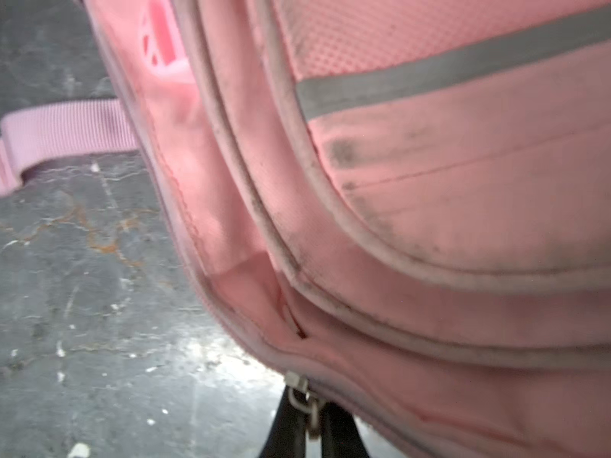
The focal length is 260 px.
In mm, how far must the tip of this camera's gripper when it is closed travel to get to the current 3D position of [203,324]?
67

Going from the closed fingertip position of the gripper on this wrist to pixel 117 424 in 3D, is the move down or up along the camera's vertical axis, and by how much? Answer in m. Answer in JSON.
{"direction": "down", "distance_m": 0.045}

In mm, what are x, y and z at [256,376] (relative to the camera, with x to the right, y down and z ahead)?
(-23, 67, 127)

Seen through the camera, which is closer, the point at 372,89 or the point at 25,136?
the point at 372,89

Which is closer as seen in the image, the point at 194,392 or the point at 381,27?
the point at 381,27

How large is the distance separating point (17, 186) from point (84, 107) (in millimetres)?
55

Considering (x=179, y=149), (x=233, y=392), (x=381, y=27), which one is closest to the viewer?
(x=381, y=27)

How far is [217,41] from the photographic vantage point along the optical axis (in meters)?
0.080

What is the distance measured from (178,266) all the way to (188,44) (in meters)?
0.091

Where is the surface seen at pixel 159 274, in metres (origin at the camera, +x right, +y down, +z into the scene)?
(-0.073, 0.021, 0.134)

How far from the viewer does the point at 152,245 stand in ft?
0.440

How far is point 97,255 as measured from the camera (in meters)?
0.139

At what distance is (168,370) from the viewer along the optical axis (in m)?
0.135

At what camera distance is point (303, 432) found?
0.071 m

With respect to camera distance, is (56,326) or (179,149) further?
(56,326)

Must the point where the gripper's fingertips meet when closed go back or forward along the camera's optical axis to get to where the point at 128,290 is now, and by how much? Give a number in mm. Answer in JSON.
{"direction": "forward", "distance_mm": 42}

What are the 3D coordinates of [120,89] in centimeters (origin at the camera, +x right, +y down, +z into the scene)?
(-7.5, -5.3, 11.0)

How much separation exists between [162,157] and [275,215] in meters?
0.052

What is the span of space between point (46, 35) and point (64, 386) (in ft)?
0.563

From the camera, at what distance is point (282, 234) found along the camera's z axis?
0.094 metres

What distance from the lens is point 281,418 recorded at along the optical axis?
72 mm

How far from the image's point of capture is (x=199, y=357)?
0.132 m

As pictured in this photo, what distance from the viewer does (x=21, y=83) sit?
142 mm

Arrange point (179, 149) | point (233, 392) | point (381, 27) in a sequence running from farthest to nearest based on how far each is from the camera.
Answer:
point (233, 392), point (179, 149), point (381, 27)

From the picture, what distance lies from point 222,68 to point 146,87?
0.141 feet

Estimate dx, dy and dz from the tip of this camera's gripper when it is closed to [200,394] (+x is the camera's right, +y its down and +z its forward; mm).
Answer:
(-58, 27, 37)
